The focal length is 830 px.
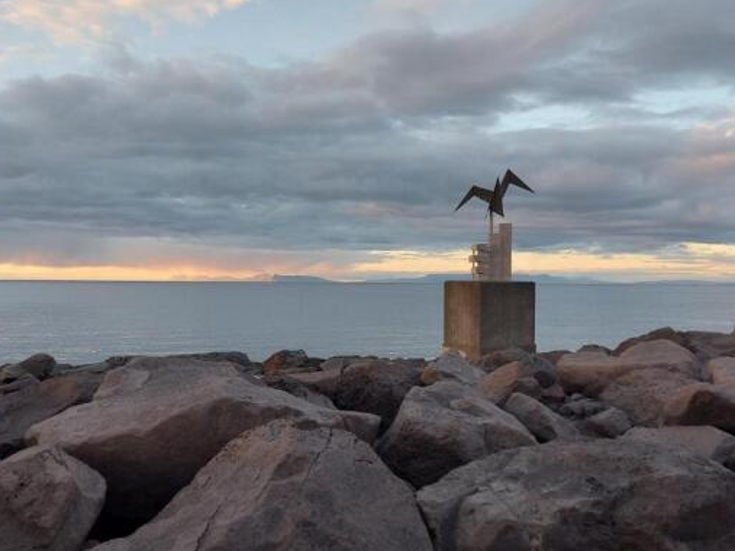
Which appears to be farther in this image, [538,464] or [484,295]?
[484,295]

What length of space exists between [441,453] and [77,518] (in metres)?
2.00

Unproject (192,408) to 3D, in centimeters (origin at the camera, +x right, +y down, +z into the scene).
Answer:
(-95, 72, 444)

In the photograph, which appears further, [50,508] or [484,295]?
[484,295]

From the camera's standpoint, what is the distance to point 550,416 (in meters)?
5.77

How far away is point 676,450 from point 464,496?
1152 mm

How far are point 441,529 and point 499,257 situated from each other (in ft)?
47.2

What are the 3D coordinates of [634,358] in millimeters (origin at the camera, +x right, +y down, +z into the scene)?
(2456, 769, 7757)

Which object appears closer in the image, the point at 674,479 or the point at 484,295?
the point at 674,479

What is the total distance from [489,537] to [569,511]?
383mm

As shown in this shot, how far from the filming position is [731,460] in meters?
5.09

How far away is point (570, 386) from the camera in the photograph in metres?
7.61

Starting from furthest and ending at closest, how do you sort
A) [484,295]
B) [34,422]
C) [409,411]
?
[484,295], [34,422], [409,411]

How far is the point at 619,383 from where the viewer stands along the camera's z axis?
7.11 metres

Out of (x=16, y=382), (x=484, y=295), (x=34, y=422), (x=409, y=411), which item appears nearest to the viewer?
(x=409, y=411)

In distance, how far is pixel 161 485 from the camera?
4442 millimetres

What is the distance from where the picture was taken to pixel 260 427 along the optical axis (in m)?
4.14

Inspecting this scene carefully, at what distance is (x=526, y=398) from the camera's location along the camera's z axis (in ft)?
19.6

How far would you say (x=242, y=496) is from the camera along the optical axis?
363 cm

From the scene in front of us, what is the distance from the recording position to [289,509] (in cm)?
345

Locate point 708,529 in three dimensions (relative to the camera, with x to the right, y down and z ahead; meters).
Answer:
(1.55, 1.16, 3.84)

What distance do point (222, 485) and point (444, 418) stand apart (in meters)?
1.57

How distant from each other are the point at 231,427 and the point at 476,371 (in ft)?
13.9
